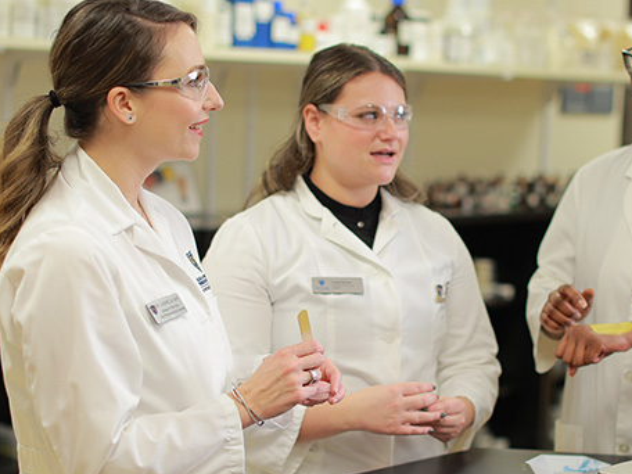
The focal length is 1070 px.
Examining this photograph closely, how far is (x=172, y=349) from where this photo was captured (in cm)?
165

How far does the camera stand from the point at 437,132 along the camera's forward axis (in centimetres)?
481

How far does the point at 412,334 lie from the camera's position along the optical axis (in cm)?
228

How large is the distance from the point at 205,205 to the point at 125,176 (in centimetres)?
243

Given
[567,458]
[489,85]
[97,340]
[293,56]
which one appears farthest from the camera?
[489,85]

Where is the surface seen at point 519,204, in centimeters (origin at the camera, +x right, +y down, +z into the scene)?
(93, -15, 484)

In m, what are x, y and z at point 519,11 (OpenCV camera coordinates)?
(0.97, -1.08, 5.06)

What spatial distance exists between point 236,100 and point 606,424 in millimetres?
2325

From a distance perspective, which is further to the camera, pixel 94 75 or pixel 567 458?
pixel 567 458

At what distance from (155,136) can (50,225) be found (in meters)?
0.23

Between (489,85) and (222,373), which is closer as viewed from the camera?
(222,373)

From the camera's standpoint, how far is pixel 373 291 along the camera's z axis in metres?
2.24

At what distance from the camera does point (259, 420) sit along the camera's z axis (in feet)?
5.44

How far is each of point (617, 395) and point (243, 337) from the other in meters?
0.83

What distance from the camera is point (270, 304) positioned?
2215mm

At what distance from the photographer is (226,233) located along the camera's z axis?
89.4 inches

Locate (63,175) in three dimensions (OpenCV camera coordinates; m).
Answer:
(-0.39, -0.10, 1.70)

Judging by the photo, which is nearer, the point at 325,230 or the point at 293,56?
the point at 325,230

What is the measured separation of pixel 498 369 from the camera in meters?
2.39

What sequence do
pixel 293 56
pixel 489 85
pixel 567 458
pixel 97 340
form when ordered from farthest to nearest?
1. pixel 489 85
2. pixel 293 56
3. pixel 567 458
4. pixel 97 340

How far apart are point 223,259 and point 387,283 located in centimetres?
35

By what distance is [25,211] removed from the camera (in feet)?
5.48

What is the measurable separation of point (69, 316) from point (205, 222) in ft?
7.54
